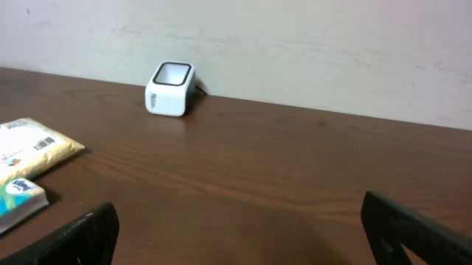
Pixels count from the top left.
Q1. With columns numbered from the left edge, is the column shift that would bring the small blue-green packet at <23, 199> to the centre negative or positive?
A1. positive

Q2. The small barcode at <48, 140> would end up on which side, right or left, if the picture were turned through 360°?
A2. left

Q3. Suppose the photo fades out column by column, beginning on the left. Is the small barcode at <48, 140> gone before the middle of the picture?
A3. yes

